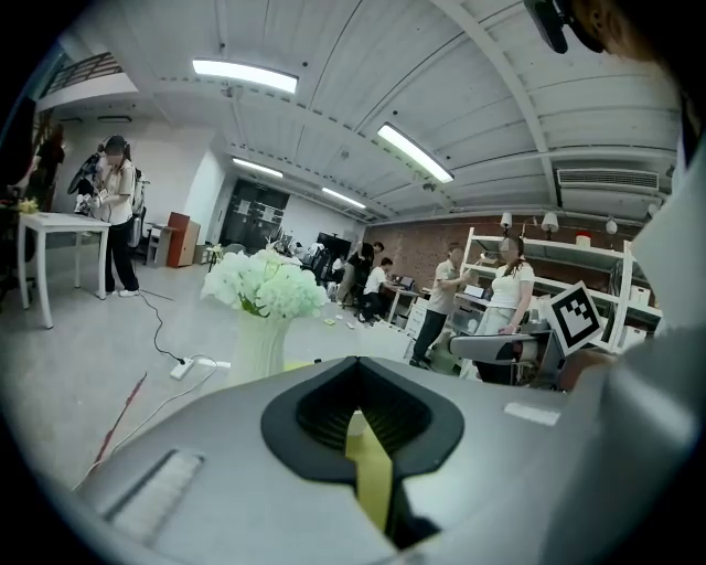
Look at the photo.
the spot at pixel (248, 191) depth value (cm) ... 386.2
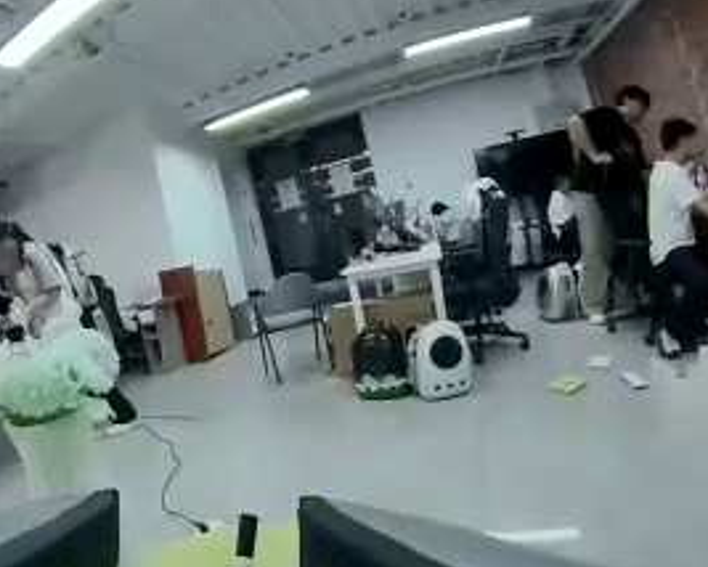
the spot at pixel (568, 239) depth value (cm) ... 452.0
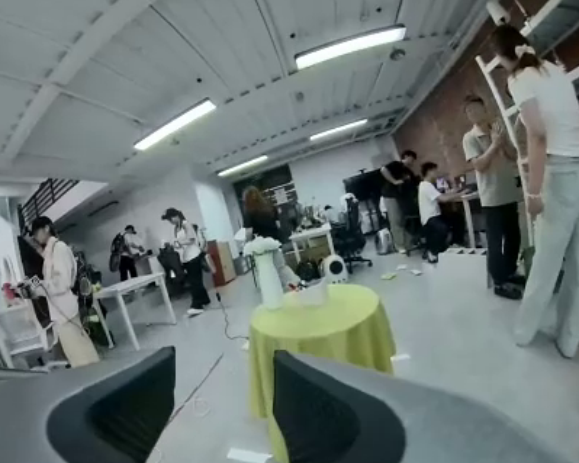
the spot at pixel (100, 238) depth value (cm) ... 414.9
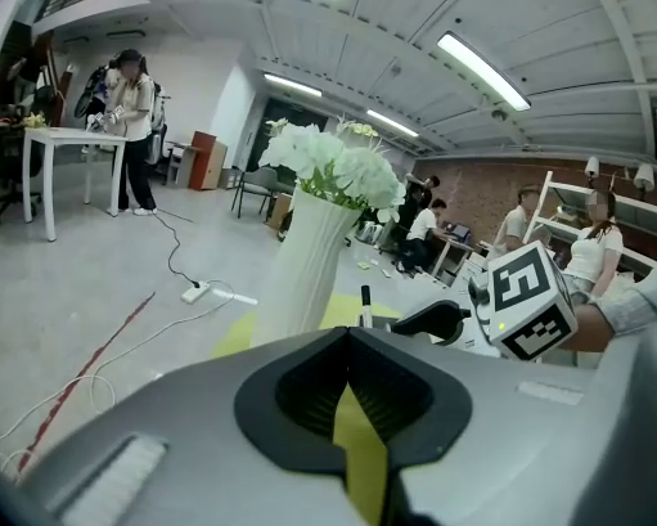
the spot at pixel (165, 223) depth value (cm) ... 163.9
